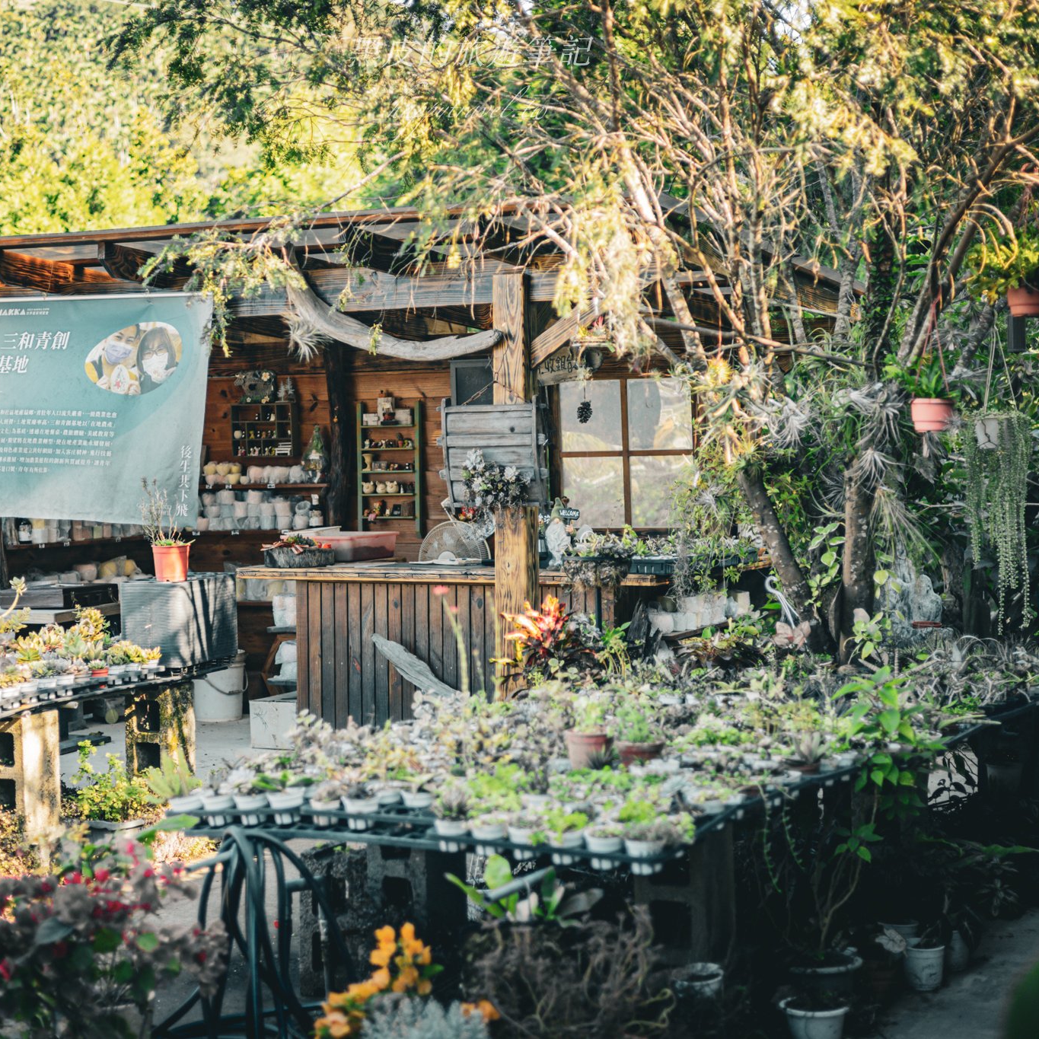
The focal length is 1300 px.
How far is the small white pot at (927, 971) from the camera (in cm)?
485.5
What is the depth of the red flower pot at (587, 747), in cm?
460.9
